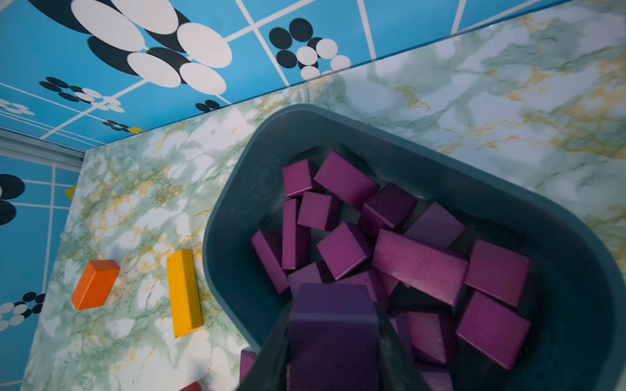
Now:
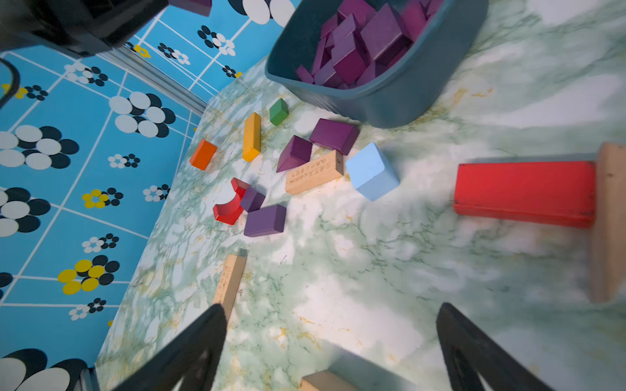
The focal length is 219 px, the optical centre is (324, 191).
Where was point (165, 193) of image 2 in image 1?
[33, 308]
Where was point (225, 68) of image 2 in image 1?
[108, 123]
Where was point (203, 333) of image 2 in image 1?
on the gripper
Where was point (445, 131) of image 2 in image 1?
out of view
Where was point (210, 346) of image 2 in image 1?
on the gripper
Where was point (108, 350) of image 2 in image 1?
out of view
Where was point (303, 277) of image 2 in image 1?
out of view
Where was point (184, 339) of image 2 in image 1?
on the gripper
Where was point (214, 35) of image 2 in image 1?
[78, 89]
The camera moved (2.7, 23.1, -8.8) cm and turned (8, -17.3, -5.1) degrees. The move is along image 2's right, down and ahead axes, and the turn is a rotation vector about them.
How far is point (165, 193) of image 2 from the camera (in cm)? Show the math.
Match in image 1: (33, 308)
Lens distortion: small, but non-square pixels can throw off triangulation
Estimated depth ≈ 65.0 cm
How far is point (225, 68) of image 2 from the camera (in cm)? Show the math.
Match in image 1: (108, 123)
Lens distortion: small, but non-square pixels can throw off triangulation
Estimated depth ≈ 59.1 cm
